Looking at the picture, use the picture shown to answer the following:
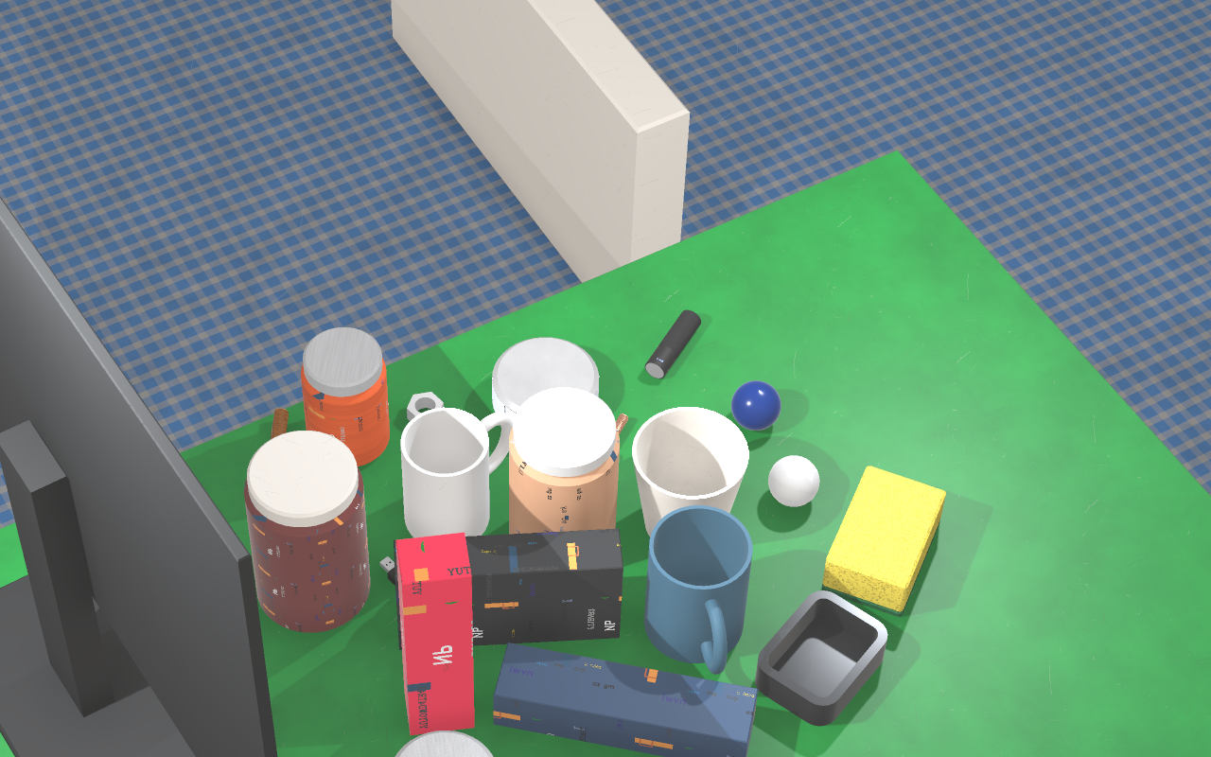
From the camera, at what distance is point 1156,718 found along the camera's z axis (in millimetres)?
1924

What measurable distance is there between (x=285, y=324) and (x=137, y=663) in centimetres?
164.8

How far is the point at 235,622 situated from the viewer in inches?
57.03

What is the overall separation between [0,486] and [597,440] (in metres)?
1.506

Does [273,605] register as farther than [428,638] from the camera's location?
Yes

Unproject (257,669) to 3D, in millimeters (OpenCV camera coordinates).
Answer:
(-195, 163, 1464)

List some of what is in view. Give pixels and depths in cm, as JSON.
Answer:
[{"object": "sponge", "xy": [884, 540], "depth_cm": 196.9}, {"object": "cup", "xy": [688, 462], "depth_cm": 202.0}]

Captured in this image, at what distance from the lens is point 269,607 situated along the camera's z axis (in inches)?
76.38

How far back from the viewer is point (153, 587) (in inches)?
63.11

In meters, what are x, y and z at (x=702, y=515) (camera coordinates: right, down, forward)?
(0.071, 0.101, 1.921)

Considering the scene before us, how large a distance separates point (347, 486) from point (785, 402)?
417mm

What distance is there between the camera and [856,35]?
148.09 inches

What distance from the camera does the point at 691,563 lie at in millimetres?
1968

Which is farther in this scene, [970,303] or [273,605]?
[970,303]

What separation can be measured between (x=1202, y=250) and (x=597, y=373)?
1.656m

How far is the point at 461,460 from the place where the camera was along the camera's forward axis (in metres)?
2.016

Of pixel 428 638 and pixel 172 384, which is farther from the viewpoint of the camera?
pixel 172 384

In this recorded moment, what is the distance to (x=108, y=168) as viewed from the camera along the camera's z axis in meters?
3.551
